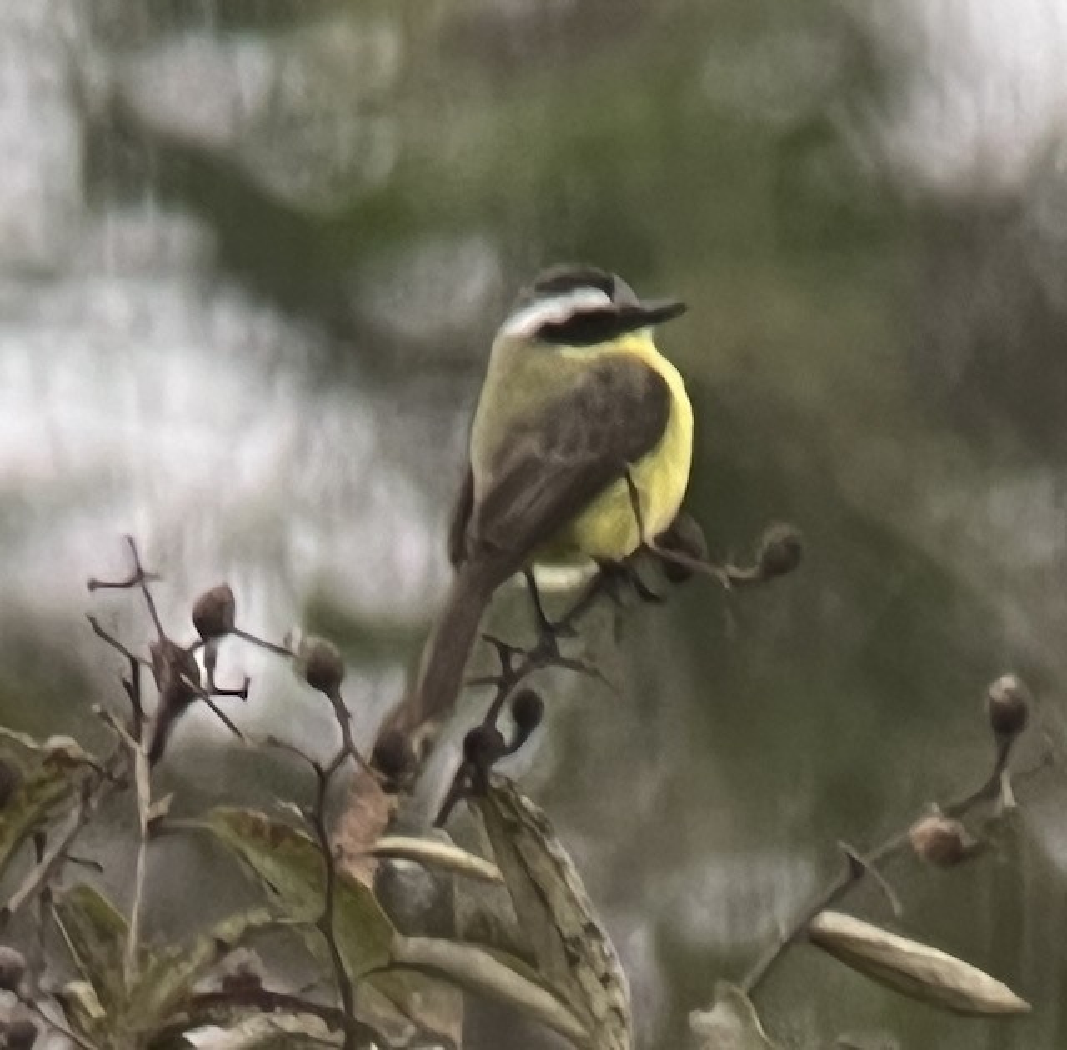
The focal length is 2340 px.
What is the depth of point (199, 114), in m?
0.797
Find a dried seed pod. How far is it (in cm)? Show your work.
Pixel: (1007, 705)
Edges: (1007, 737), (1009, 675)
Apparent size = sqrt((1009 - 1007)**2 + (737 - 675)**2) = 62 px
Real size ~ 1.8 cm
Distance = focal length * real size / apparent size = 2340 * 1.8 / 62 = 67.9 cm
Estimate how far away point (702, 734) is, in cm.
75.3
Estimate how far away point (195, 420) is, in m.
0.785
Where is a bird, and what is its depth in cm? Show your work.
Pixel: (561, 455)
Edges: (414, 729), (634, 295)
Apparent size = sqrt((634 - 414)**2 + (729 - 295)**2) = 487 px
Real size ~ 15.2 cm
Distance = focal length * real size / apparent size = 2340 * 15.2 / 487 = 73.0 cm
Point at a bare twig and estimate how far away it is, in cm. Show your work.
Pixel: (879, 857)
Edges: (739, 984), (1049, 757)
Apparent size = sqrt((1049 - 739)**2 + (984 - 757)**2) = 384 px
Real size ~ 11.7 cm
Distance = focal length * real size / apparent size = 2340 * 11.7 / 384 = 71.3 cm
